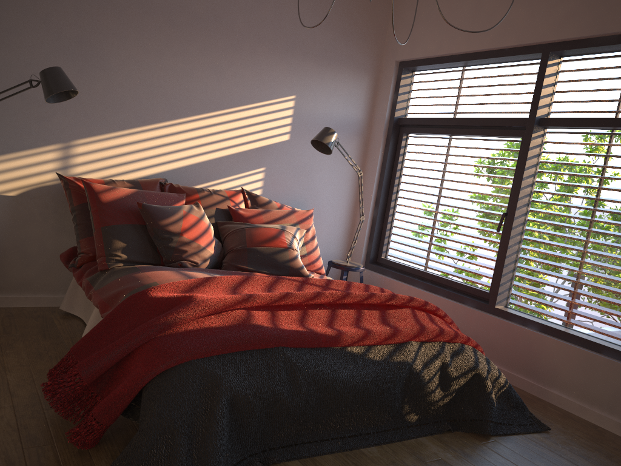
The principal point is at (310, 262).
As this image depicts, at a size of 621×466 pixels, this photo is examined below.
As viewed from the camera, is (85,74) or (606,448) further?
(85,74)

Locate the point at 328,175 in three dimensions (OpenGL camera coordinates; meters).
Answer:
(0.17, 0.81, -4.99)

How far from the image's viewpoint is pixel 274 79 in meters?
4.48

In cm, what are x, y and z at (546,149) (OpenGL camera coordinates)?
(168, 80, -381)

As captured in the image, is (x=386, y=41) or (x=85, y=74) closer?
(x=85, y=74)

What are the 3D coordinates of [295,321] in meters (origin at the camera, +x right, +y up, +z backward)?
(-0.07, -0.29, -2.58)

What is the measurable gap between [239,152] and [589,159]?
2.61m

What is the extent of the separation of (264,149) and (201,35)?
3.31ft

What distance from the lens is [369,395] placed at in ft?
8.30

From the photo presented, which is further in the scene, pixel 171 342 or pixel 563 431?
pixel 563 431

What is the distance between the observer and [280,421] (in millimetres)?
2293

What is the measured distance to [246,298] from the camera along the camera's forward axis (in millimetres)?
2463

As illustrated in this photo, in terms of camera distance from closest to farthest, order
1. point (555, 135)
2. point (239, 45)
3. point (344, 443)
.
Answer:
1. point (344, 443)
2. point (555, 135)
3. point (239, 45)

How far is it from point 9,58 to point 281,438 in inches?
117

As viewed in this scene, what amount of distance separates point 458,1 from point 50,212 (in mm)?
3518

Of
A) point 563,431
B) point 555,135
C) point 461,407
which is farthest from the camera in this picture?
point 555,135

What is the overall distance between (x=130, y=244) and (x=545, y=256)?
2.82 metres

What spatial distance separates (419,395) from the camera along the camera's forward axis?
2.76 meters

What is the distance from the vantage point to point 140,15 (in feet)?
12.5

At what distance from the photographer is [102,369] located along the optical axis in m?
2.14

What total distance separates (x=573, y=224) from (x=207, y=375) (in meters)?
2.75

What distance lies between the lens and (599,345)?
10.9 ft

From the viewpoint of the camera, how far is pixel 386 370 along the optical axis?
261 cm
